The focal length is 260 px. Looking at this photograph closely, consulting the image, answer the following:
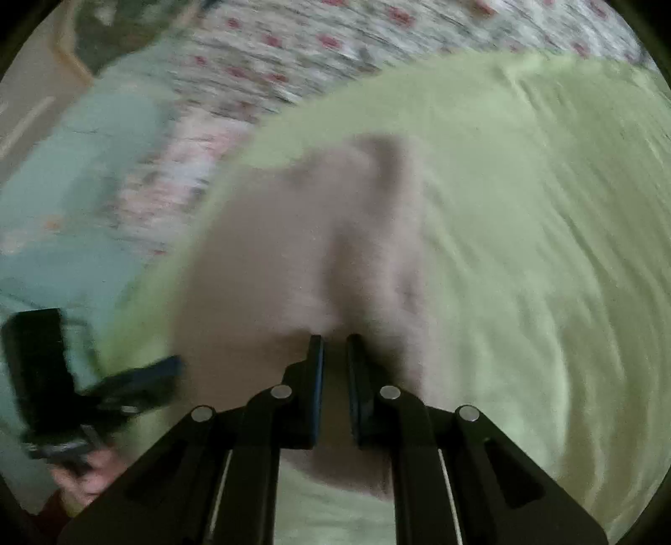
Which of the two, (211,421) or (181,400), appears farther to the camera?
(181,400)

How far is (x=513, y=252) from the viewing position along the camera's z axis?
5.53 inches

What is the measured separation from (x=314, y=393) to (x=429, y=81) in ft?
1.279

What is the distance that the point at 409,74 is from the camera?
295mm

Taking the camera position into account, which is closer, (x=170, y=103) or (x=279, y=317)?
(x=279, y=317)

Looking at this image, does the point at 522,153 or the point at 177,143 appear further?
the point at 177,143

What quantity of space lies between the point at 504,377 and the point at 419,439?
3.43 inches

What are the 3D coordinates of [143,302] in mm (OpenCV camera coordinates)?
(-368, 52, 397)

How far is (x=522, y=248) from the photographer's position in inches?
5.43

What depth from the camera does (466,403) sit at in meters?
0.113

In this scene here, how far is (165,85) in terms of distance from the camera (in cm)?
44.3

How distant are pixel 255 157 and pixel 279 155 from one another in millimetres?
75

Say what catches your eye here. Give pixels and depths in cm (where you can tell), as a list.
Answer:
- pale blue cloth (63, 201)
- green cloth (524, 251): 13.6 cm

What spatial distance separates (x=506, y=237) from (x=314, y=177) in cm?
15.7

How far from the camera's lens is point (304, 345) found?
0.143 meters

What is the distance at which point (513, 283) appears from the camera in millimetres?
131

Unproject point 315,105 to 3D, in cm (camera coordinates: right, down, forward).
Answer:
(-3.3, -31.5, 39.8)

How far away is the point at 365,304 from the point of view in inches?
5.46
